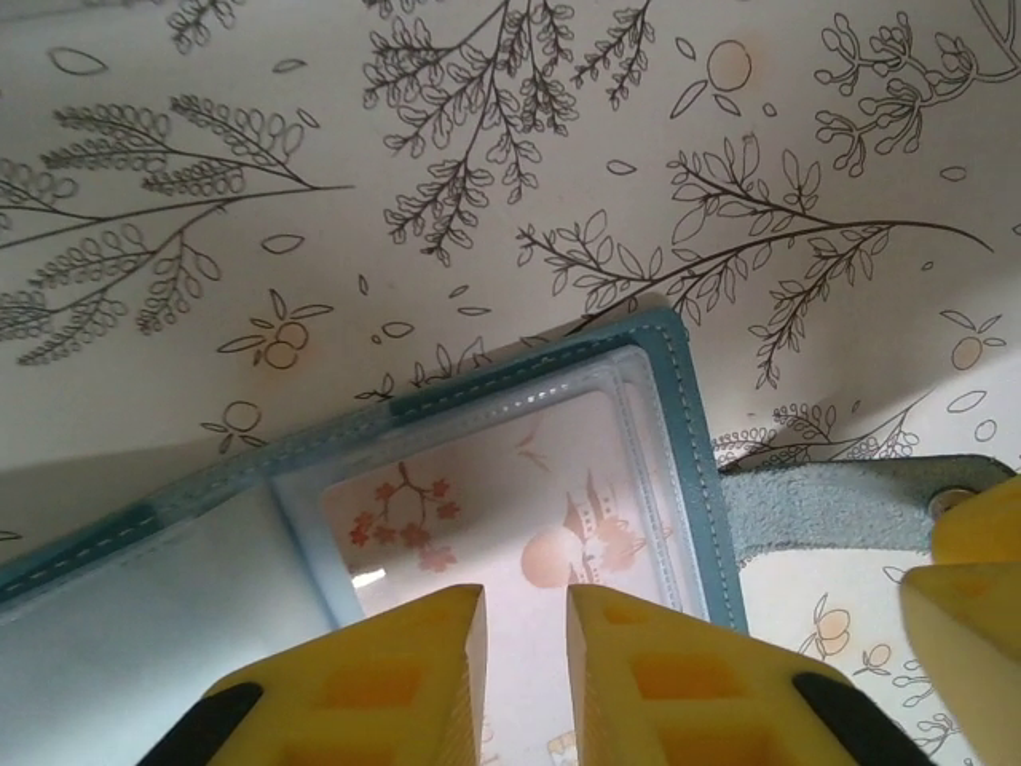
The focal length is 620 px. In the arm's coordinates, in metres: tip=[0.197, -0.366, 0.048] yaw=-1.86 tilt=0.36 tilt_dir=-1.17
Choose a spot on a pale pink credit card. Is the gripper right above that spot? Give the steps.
Pale pink credit card: at (527, 535)
Going straight down, the gripper lands at: (494, 547)
Gap right in the picture ≈ 0.007 m
Gap up in the picture ≈ 0.001 m
Picture right, in the arm's axes = (cos(yaw), sin(yaw)) = (cos(-1.86), sin(-1.86)) = (-0.285, -0.958)
Picture up, in the arm's axes = (-sin(yaw), cos(yaw)) = (0.958, -0.285)
Move = gap right × picture right + gap up × picture up = 0.007 × (-0.285, -0.958) + 0.001 × (0.958, -0.285) = (-0.001, -0.007) m
New position = tip + move = (0.197, -0.366) + (-0.001, -0.007) = (0.196, -0.373) m
Distance to move = √((-0.001)² + (-0.007)²) = 0.007 m
Lined up (within 0.02 m)? 0.007 < 0.02, so yes
